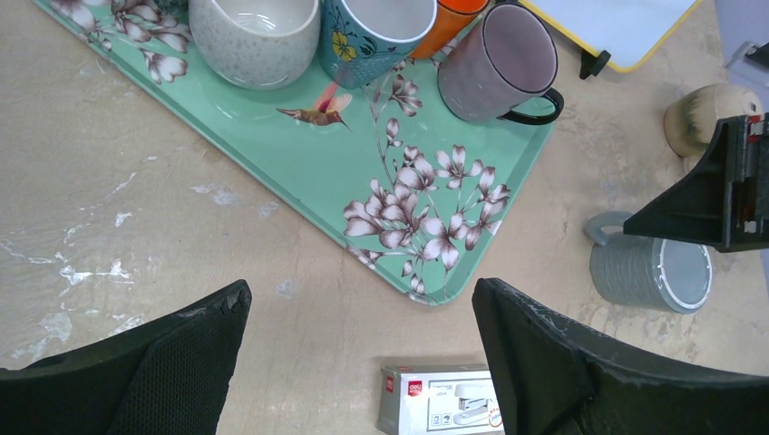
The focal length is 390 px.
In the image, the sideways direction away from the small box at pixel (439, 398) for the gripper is left.
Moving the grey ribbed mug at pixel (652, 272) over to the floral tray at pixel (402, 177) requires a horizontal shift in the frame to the left.
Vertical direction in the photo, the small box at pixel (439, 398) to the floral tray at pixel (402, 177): up.
